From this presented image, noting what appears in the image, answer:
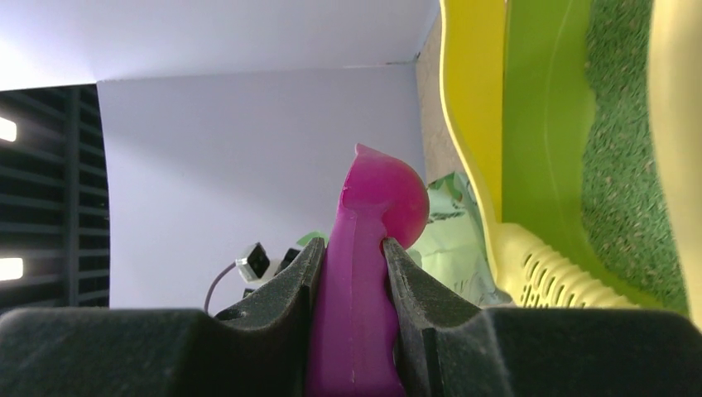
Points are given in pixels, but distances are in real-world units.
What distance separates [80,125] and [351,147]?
7.639 ft

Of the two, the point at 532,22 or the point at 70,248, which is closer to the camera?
the point at 532,22

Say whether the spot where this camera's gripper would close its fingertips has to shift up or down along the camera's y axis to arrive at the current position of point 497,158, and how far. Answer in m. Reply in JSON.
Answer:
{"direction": "up", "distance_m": 0.060}

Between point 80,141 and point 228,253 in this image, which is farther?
point 80,141

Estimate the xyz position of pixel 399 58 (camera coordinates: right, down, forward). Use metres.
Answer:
(0.121, -0.423, 1.038)

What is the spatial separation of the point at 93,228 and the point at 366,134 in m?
2.301

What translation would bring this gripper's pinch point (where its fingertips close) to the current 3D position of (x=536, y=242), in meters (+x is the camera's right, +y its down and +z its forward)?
(0.154, 0.018, 0.155)

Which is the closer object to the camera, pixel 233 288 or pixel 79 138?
pixel 233 288

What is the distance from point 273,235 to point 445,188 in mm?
671

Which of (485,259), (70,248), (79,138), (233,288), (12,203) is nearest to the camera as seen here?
(485,259)

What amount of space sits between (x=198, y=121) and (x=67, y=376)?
3.709 ft

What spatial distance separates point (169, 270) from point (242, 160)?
37.4 centimetres

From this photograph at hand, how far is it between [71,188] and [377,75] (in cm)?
226.7

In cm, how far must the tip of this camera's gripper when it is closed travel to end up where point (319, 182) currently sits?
90.1

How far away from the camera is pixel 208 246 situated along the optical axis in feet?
3.339

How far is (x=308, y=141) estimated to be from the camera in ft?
3.437

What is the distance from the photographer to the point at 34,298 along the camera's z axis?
2.005 metres

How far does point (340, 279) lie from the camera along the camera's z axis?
11.0cm

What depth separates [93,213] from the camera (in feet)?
7.960

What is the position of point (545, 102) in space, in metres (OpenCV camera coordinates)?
(0.175, -0.096, 0.334)

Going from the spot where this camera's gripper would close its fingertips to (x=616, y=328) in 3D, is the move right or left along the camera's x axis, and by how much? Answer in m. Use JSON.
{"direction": "right", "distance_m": 0.026}

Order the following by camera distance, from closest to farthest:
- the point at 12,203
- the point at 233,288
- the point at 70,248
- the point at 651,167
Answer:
the point at 651,167 → the point at 233,288 → the point at 12,203 → the point at 70,248

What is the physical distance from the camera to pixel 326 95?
1059 mm

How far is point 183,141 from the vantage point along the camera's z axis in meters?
1.035

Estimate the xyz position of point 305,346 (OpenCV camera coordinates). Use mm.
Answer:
(-12, 33, 83)

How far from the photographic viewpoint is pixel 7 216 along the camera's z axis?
1.927 meters

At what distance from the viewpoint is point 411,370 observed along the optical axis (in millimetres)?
68
